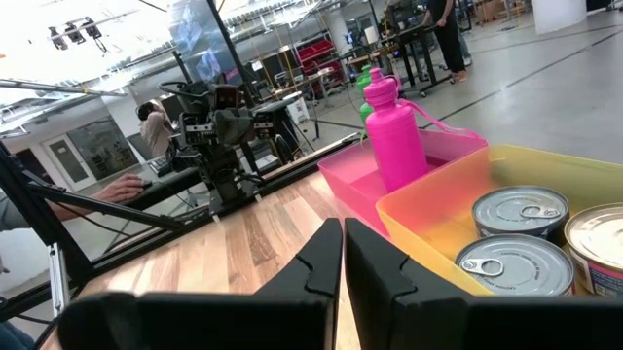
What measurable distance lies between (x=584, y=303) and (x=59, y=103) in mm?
6147

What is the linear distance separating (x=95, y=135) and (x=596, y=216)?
597.3 centimetres

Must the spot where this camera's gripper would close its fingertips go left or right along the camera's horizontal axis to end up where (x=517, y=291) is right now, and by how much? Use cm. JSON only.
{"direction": "right", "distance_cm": 15.1}

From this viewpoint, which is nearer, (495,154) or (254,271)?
(495,154)

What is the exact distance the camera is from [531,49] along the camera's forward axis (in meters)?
4.862

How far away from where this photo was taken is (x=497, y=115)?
3114mm

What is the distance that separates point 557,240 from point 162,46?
18.630 feet

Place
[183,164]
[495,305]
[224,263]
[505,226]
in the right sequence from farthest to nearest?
[183,164] > [224,263] > [505,226] > [495,305]

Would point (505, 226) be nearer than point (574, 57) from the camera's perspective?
Yes

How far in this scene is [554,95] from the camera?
3036mm

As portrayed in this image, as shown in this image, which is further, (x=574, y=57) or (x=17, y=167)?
(x=574, y=57)

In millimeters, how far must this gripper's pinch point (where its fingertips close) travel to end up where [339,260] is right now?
35

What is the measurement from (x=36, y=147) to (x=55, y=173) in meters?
0.456

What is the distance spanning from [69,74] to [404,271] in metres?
6.076

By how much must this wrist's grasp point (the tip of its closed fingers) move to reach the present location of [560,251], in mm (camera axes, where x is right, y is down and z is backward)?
(197, 44, -153)

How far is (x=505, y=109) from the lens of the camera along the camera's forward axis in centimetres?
319.3

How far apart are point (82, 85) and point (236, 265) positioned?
563.1cm

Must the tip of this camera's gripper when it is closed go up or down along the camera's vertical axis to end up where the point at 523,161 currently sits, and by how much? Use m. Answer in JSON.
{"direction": "up", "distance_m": 0.038}

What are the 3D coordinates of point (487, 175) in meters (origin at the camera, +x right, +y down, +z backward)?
(0.234, -0.002, -0.421)

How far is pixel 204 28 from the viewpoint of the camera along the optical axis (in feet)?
3.633

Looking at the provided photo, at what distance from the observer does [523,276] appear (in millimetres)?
255

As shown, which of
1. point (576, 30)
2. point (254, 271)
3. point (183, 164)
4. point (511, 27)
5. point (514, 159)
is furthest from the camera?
point (511, 27)

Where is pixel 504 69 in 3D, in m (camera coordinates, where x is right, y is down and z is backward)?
(2.719, -1.532, -4.430)

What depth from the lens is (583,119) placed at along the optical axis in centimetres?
243.7

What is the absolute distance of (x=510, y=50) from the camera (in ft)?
17.165

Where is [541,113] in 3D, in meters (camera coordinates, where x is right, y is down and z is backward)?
(2.047, -0.575, -2.793)

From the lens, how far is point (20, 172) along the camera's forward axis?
62.0 cm
